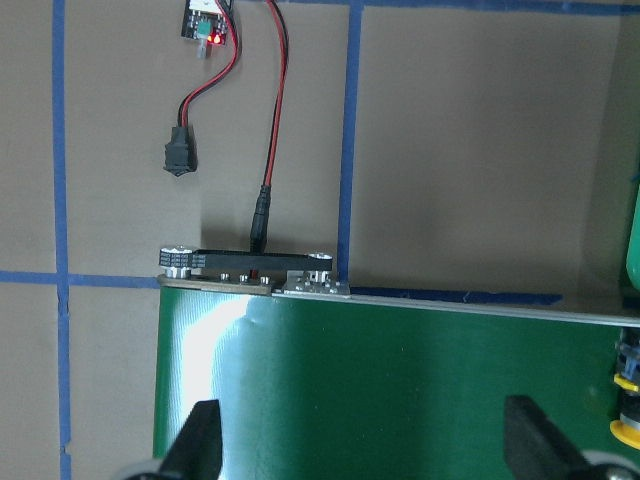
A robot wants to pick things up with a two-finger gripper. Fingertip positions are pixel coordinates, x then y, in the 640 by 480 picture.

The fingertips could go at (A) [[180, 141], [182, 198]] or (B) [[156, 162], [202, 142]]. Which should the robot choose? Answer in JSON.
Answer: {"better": "B", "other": "finger_hits_object"}

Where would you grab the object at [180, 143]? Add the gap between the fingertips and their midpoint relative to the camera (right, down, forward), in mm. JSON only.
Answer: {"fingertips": [[155, 153], [206, 150]], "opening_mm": 41, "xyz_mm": [-116, -73, 379]}

